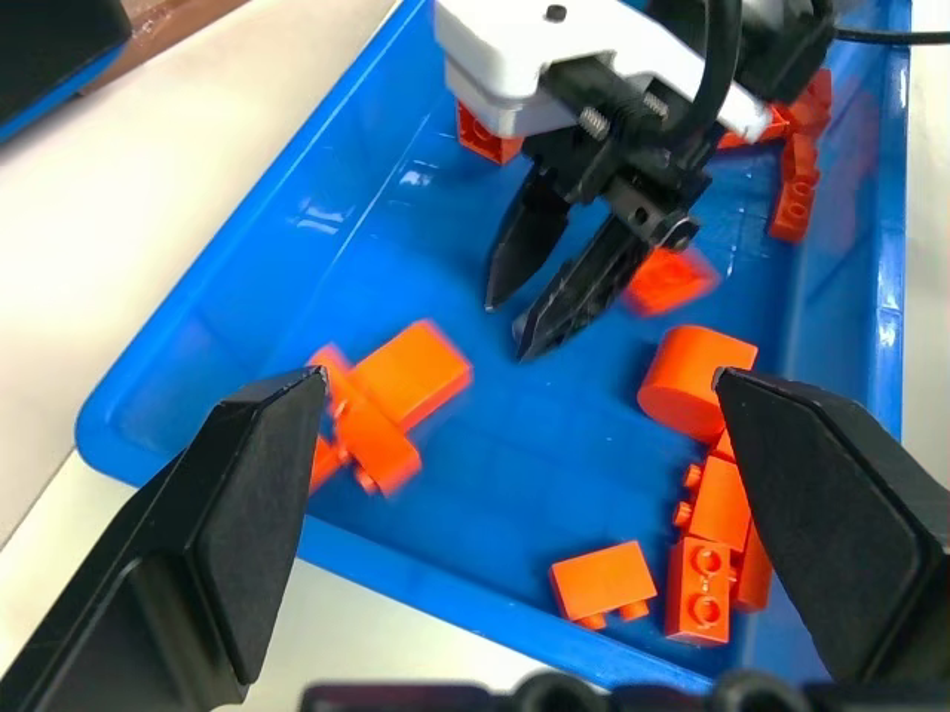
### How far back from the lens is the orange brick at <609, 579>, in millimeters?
181 millimeters

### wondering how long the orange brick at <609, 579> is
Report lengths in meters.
0.029 meters

